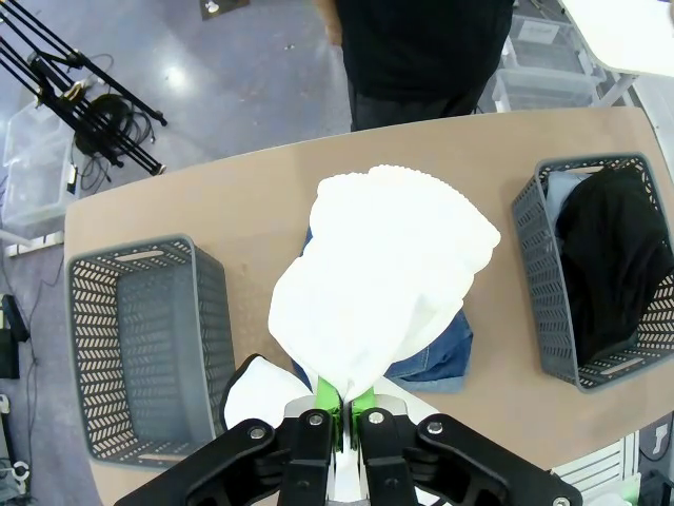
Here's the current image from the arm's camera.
Prompt: Pick the farther one: the point at (404, 25) or the point at (212, 56).
Response: The point at (212, 56).

Prompt: How far are the point at (11, 226) and the shorts at (440, 352) from each other?
Response: 223.5 centimetres.

Prompt: The point at (484, 170) nearer to the lens than the point at (213, 352)? (yes/no)
Response: No.

Prompt: Please tell me whether the point at (627, 183) or the point at (11, 226) is farther from the camera.
Response: The point at (11, 226).

